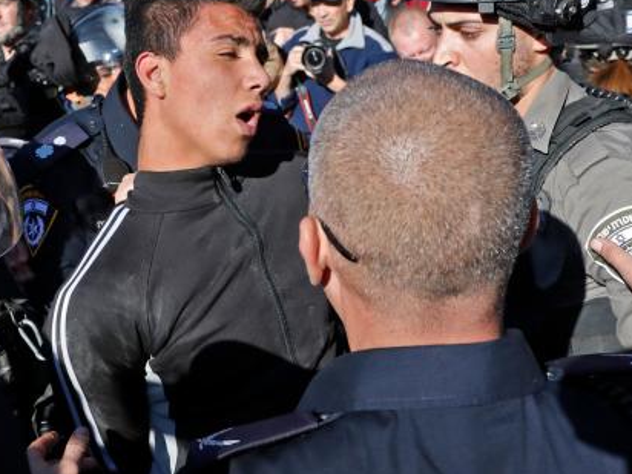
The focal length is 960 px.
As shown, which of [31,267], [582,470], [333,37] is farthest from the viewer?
[333,37]

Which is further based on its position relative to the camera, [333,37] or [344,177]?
[333,37]

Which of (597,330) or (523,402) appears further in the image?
(597,330)

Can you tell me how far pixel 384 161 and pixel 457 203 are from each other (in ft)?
0.46

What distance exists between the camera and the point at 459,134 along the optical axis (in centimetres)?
170

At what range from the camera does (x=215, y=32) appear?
9.23 ft

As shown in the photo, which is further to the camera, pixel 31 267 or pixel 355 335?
pixel 31 267

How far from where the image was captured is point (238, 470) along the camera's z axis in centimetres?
155

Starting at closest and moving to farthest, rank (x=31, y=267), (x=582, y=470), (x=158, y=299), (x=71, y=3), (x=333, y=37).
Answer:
(x=582, y=470) < (x=158, y=299) < (x=31, y=267) < (x=333, y=37) < (x=71, y=3)

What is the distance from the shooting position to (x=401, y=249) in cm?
165

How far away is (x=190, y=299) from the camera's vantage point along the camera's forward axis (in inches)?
95.8

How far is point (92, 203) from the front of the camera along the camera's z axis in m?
3.70

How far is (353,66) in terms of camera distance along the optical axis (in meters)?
6.57

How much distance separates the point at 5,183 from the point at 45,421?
31.8 inches

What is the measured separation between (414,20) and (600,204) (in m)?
2.94

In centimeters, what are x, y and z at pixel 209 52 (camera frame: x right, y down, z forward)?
(-31, -54, 279)

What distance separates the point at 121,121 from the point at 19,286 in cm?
76

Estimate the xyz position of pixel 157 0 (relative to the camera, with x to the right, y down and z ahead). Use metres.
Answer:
(-0.49, -0.73, 2.90)

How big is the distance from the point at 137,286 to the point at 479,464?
3.72ft

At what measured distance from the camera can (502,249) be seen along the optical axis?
1.70 metres

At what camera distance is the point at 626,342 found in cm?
241

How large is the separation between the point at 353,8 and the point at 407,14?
1864 mm

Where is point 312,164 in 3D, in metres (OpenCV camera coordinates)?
(-0.01, -0.14, 1.79)
